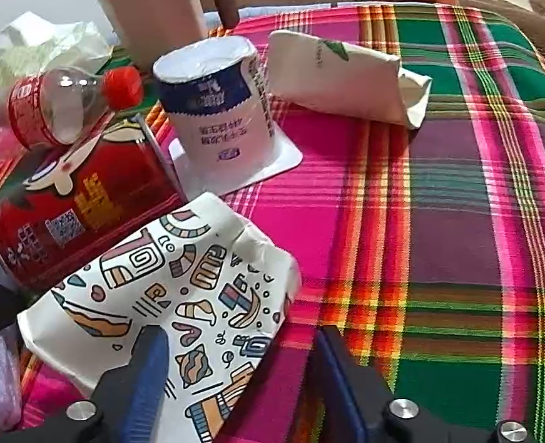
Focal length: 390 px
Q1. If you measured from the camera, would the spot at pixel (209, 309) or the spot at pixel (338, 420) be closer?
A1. spot at pixel (338, 420)

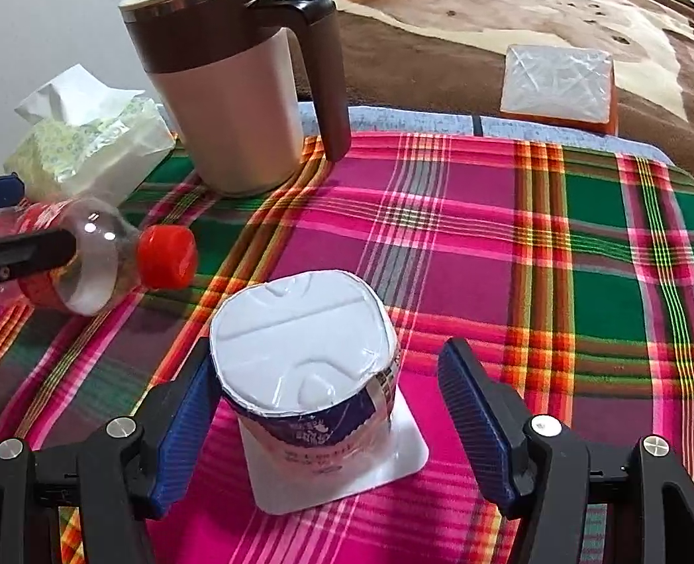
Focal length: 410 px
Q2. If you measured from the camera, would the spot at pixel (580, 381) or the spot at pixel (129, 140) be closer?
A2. spot at pixel (580, 381)

